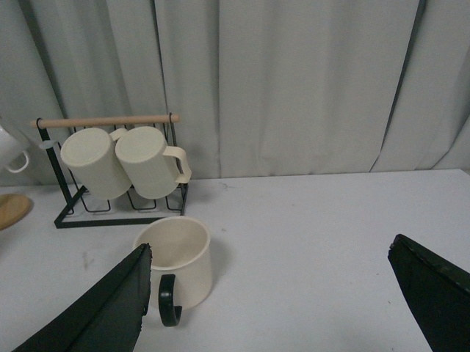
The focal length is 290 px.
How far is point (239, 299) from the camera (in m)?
0.386
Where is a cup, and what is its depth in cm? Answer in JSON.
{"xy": [178, 240], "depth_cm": 41.2}
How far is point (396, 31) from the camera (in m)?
0.472
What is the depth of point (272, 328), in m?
0.350
